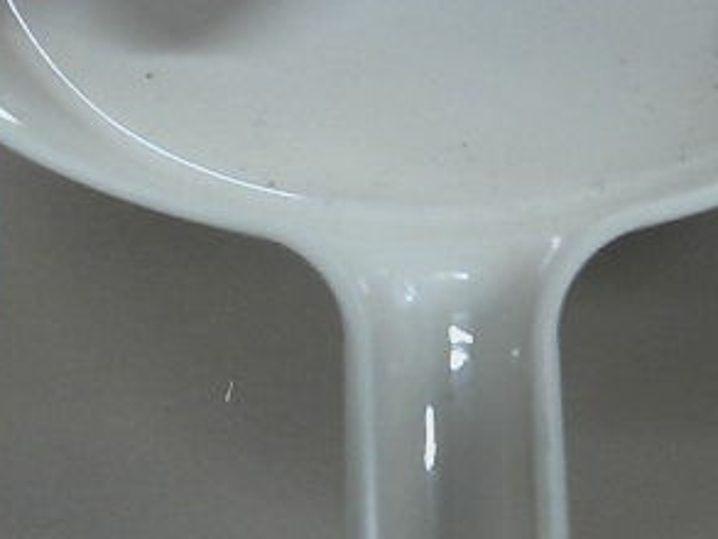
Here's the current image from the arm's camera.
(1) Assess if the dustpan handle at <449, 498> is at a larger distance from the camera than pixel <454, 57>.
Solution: no
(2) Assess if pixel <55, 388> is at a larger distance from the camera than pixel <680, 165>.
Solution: yes
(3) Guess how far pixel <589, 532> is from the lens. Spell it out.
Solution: nine inches
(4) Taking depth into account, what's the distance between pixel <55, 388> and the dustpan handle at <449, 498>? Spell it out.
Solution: five inches
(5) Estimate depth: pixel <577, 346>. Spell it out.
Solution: nine inches
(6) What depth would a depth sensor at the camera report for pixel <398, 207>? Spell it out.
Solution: nine inches
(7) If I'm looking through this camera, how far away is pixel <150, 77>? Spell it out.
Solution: nine inches
